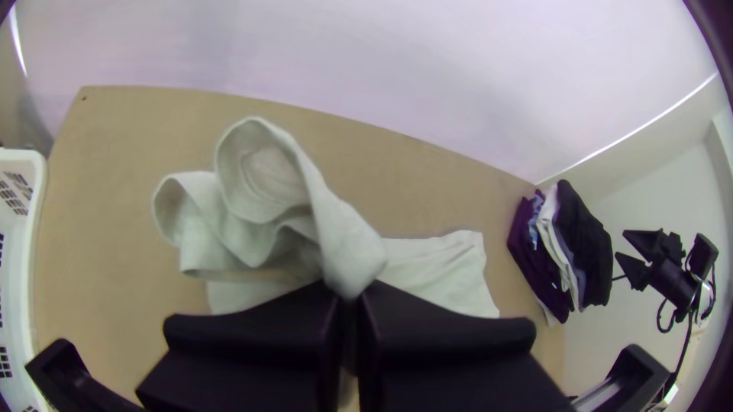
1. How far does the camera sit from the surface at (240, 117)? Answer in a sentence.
The distance between the lens and the surface at (240, 117) is 324 mm.
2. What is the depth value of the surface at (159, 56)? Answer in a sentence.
The depth at the surface at (159, 56) is 324 mm.
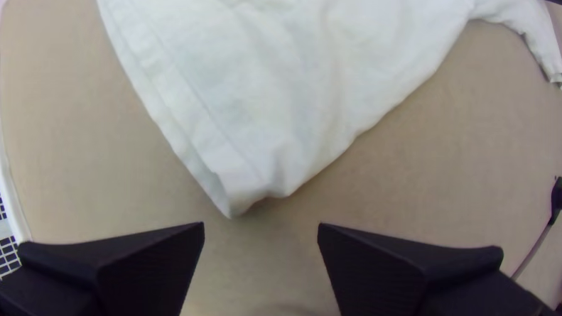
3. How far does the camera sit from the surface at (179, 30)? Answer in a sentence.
The distance between the lens and the surface at (179, 30) is 151 mm.
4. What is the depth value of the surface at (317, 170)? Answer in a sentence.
The depth at the surface at (317, 170) is 151 mm.
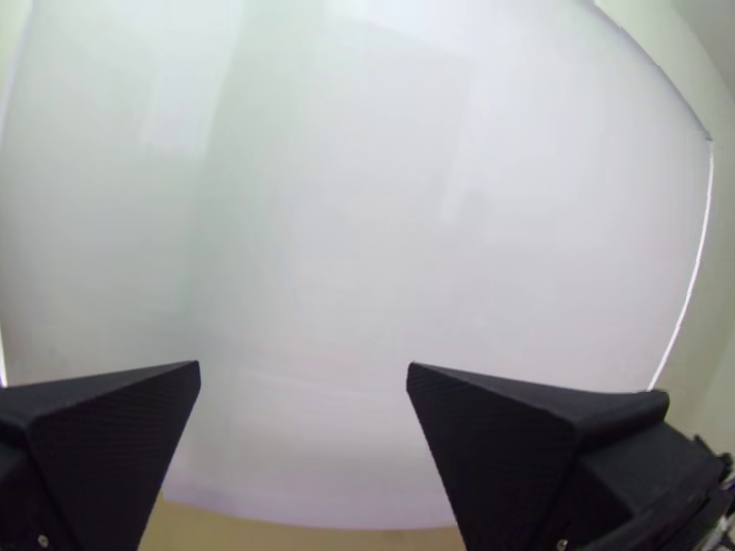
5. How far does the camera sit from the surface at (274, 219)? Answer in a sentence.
The distance between the lens and the surface at (274, 219) is 517 mm.
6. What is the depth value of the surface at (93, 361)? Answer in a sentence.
The depth at the surface at (93, 361) is 501 mm.
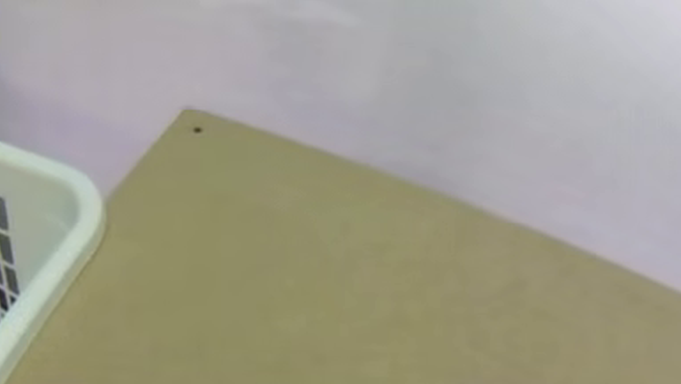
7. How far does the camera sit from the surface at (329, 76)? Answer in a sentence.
The distance between the lens and the surface at (329, 76) is 603 mm.
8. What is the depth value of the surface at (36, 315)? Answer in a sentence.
The depth at the surface at (36, 315) is 330 mm.
